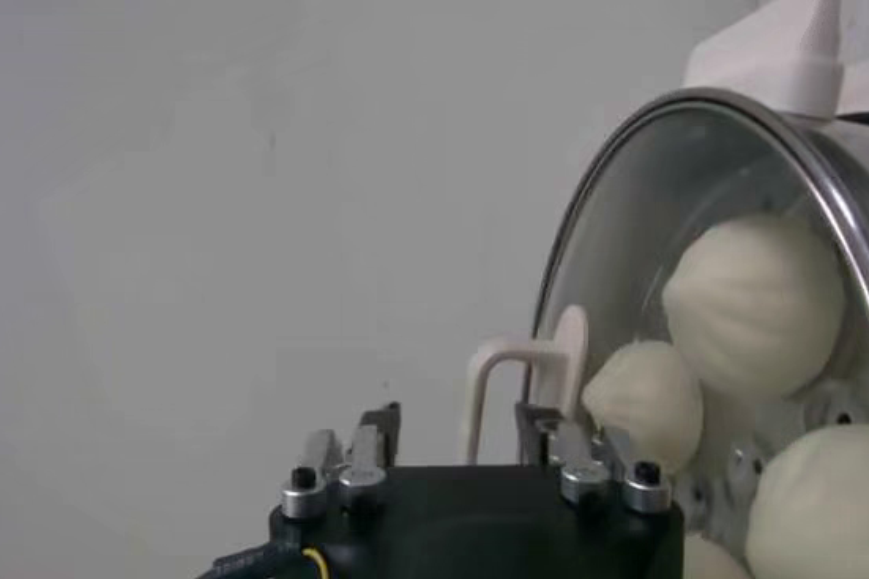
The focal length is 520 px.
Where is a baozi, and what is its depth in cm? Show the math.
Position in the image: (754, 291)
Endpoints: (738, 220), (773, 395)
Span in pixels = √((773 - 738)² + (395 - 220)²) = 178 px
Actual span ≈ 7.5 cm
Distance from the camera = focal length × actual span / span in pixels = 520 × 7.5 / 178 = 21.9 cm
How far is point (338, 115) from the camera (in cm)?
49.9
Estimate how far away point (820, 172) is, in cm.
12.3
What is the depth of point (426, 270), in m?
0.521
